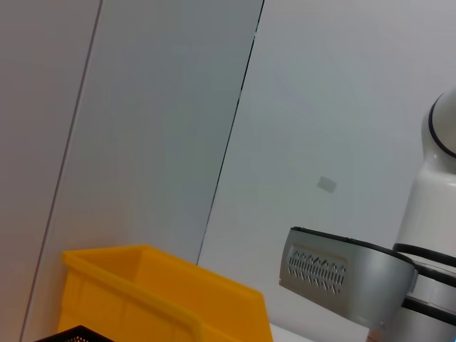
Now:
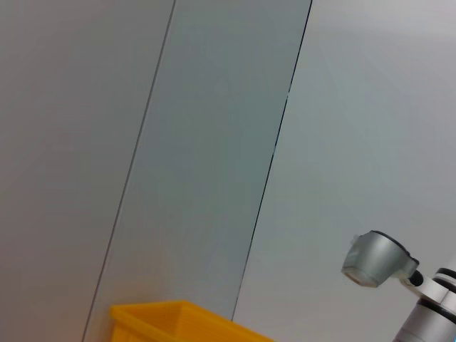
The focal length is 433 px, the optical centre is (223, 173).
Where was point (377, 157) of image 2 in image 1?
[347, 96]
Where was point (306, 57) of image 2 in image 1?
out of view
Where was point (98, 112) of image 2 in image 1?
[35, 32]
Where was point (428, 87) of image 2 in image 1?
[403, 20]
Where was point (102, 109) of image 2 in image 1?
[40, 29]
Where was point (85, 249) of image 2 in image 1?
[29, 191]
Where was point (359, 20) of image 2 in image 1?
out of view
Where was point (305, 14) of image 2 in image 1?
out of view
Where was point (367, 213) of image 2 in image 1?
[335, 154]
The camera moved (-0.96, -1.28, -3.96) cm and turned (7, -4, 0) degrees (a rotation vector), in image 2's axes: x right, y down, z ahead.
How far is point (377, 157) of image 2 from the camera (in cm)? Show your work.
In image 1: (347, 96)
Lens distortion: small
With the camera's turn undone = (347, 96) rotated by (-7, 4, 0) degrees = (378, 149)
Parallax in y = 149 - 157 = -8 px, too small to triangulate
Estimated depth ≈ 78.1 cm
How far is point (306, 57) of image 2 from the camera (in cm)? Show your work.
In image 1: out of view, so can't triangulate
Estimated depth ≈ 86.3 cm
